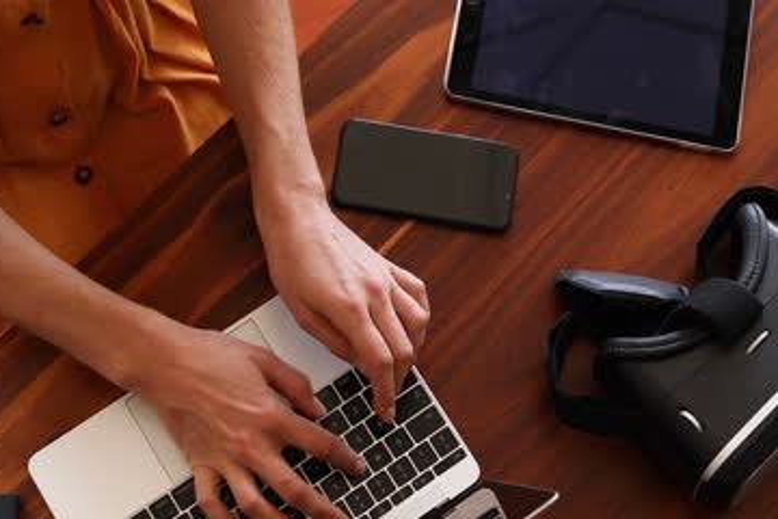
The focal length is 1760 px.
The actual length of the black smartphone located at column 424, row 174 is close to 0.15 metres.
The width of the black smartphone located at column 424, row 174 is 0.07 metres.
